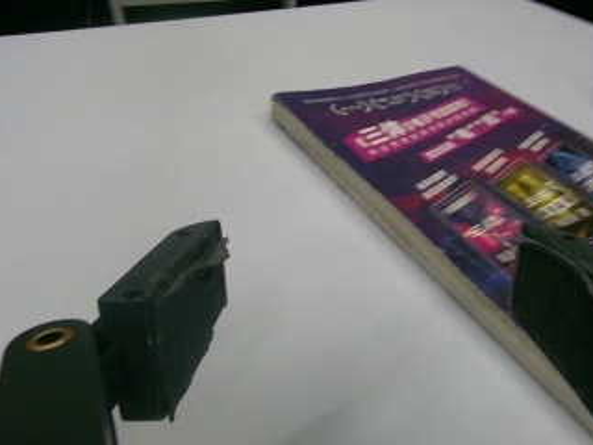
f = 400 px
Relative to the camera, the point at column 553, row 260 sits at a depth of eight centimetres.
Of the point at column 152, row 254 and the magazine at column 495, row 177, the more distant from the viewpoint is the magazine at column 495, row 177.
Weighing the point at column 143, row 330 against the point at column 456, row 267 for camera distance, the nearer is the point at column 143, row 330.
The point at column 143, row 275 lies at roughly eight centimetres from the camera.
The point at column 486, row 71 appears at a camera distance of thirty-five centimetres.
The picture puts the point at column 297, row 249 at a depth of nineteen centimetres.
